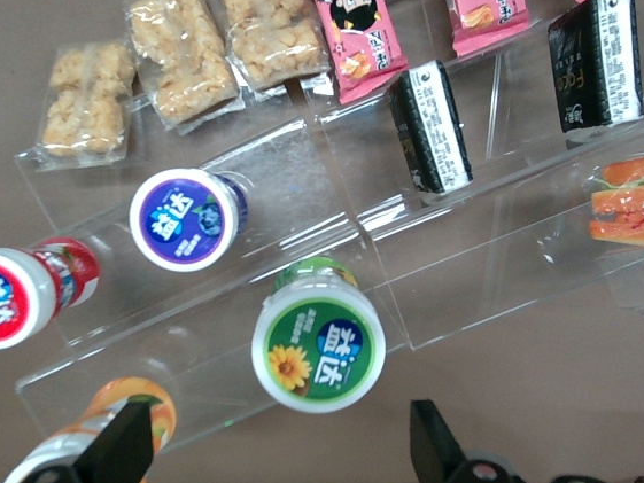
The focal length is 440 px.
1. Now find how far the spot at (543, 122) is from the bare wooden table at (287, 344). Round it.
not in this picture
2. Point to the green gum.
(319, 350)
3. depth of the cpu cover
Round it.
cpu cover not found
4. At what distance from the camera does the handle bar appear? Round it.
not in this picture
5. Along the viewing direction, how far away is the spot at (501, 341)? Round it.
43 centimetres
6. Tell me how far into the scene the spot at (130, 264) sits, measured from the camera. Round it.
40 centimetres
